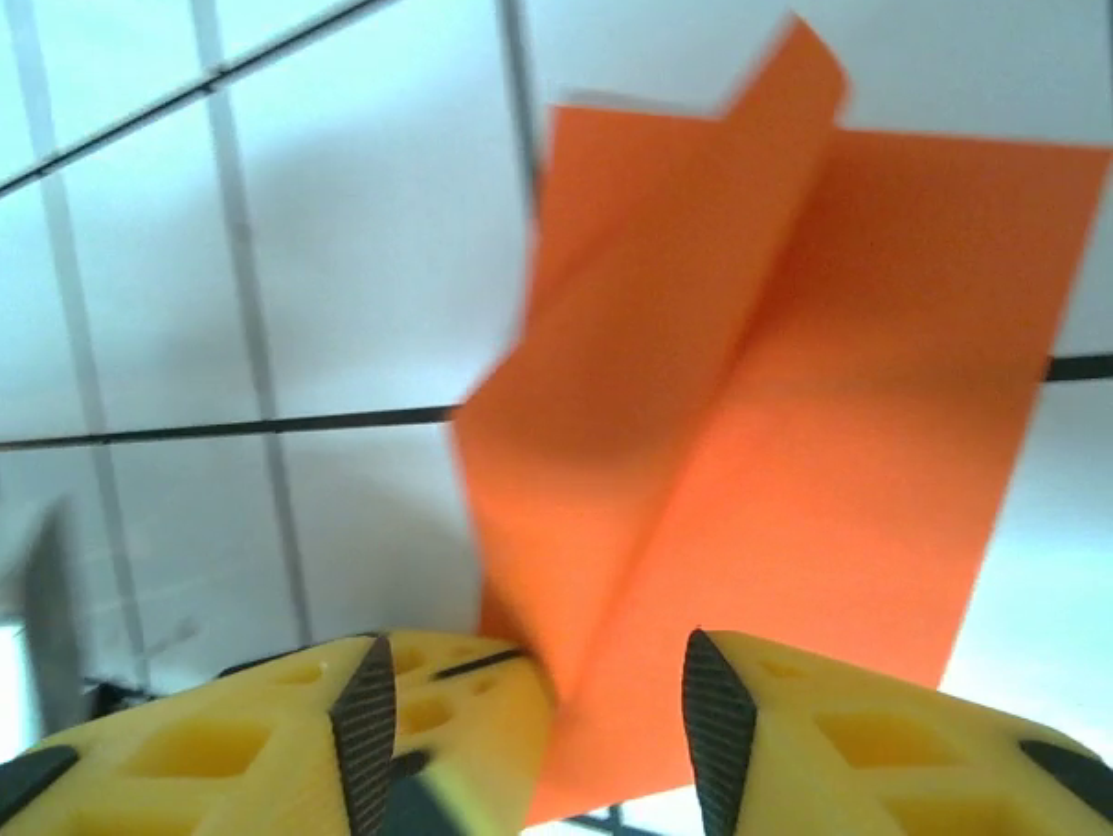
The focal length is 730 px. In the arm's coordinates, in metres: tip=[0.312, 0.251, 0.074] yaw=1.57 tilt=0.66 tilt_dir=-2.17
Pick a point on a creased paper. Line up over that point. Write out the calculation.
Creased paper: pixel (801, 377)
Where the gripper would land: (710, 540)
Offset right in the image ~ 0.017 m
Offset up in the image ~ 0.033 m
Image right, in the arm's axes = (cos(yaw), sin(yaw)) = (cos(1.57), sin(1.57)) = (0.001, 1.000)
Image up, in the arm's axes = (-sin(yaw), cos(yaw)) = (-1.000, 0.001)
Move = offset right * image right + offset up * image up = 0.017 * (0.001, 1.000) + 0.033 * (-1.000, 0.001) = (-0.033, 0.017) m
Goal = tip + move = (0.312, 0.251) + (-0.033, 0.017) = (0.279, 0.268) m
Length of the move = sqrt((-0.033)**2 + 0.017**2) = 0.037 m
Already lined up (within 0.02 m)? 0.037 >= 0.02, so no
